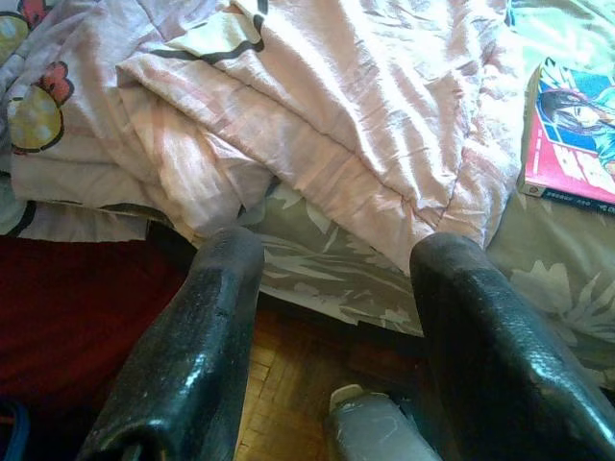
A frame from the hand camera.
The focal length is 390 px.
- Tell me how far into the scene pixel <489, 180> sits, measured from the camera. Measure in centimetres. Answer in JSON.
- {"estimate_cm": 30.8}
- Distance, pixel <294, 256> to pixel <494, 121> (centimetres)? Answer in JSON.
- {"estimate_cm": 23.3}
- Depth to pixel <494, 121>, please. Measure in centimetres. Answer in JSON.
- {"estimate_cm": 32.9}
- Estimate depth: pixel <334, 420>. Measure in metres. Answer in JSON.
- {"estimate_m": 0.303}
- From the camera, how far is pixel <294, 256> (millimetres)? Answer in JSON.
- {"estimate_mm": 424}
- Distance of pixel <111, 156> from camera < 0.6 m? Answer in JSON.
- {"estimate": true}
